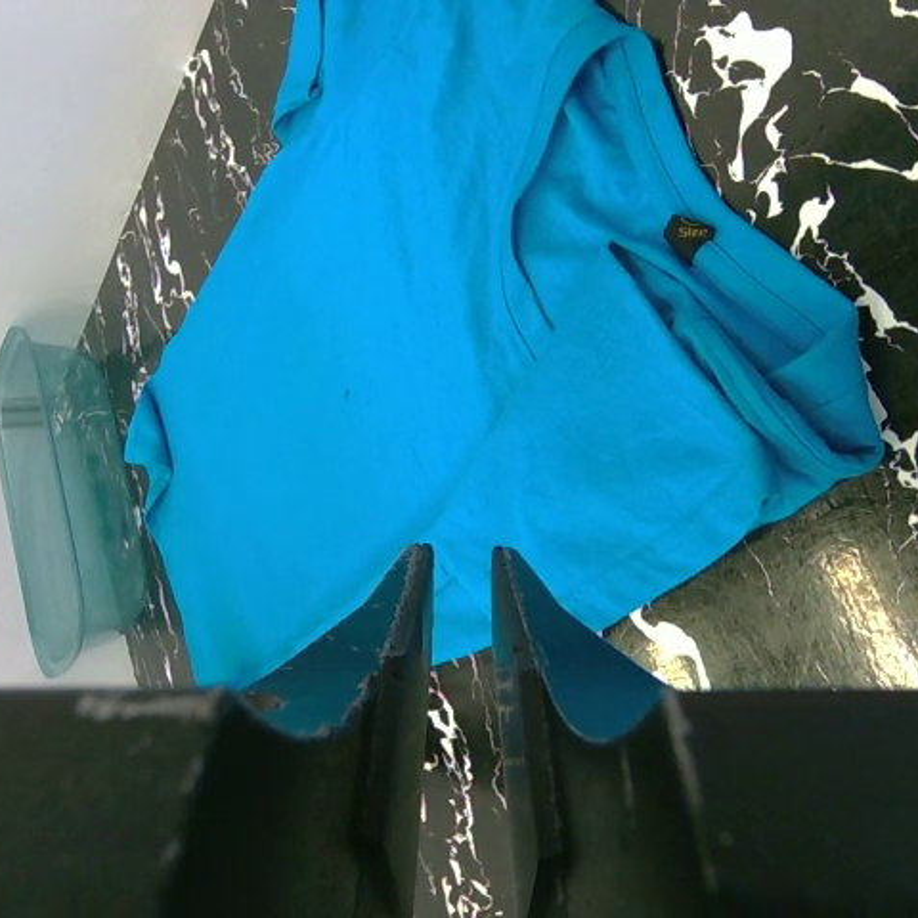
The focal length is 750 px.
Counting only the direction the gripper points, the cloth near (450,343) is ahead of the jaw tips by 8 in.
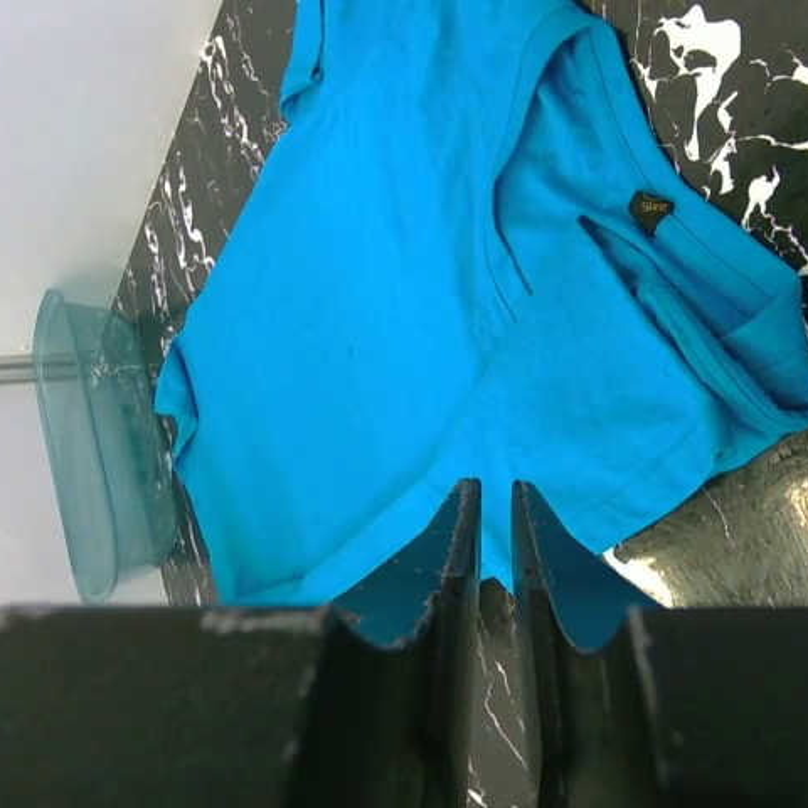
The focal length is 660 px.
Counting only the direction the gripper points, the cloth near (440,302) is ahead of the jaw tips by 8 in.
